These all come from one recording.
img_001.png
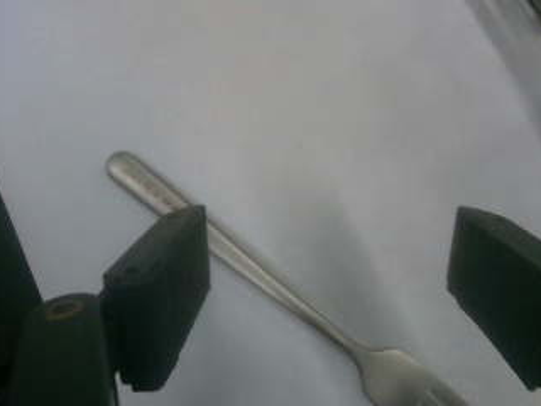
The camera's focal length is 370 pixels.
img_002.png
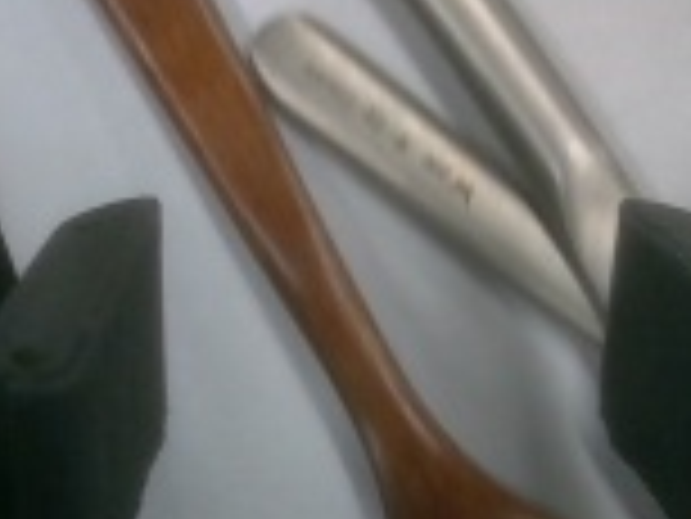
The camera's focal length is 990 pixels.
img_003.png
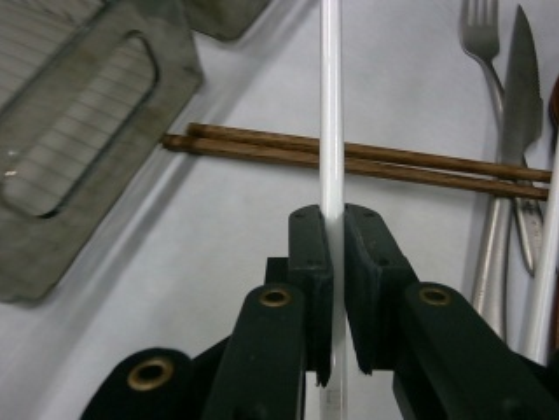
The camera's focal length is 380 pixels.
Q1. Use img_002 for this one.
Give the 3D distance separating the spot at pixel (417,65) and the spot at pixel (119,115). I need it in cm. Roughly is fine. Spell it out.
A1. Four centimetres

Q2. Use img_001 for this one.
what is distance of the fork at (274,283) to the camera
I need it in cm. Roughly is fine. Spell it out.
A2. Fifteen centimetres

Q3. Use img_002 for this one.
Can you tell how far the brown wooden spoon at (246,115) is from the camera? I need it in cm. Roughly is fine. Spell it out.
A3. Fourteen centimetres

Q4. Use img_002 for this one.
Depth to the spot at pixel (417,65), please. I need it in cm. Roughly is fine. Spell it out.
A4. Fourteen centimetres

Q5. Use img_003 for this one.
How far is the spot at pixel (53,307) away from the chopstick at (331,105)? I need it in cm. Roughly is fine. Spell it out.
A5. Fifteen centimetres

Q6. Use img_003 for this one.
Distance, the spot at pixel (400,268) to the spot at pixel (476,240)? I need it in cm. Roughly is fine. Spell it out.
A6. Twelve centimetres

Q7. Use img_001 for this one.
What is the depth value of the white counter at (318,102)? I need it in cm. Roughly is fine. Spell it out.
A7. Sixteen centimetres

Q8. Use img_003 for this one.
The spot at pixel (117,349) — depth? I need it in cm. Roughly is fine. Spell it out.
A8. Seventeen centimetres

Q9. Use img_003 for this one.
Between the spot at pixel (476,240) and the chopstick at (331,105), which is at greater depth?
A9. The spot at pixel (476,240)

